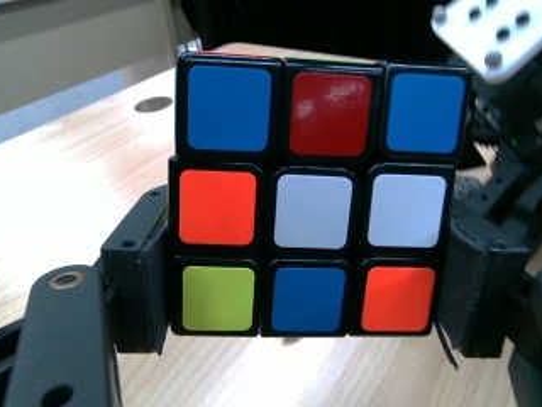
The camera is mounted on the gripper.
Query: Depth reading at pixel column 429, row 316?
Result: 9 cm
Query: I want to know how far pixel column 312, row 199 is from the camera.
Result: 8 cm
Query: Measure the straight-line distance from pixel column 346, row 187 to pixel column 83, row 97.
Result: 172 cm
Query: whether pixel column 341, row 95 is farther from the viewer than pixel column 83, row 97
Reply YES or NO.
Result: NO
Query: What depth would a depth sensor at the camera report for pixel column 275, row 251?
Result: 8 cm
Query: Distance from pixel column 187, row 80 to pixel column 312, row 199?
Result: 4 cm
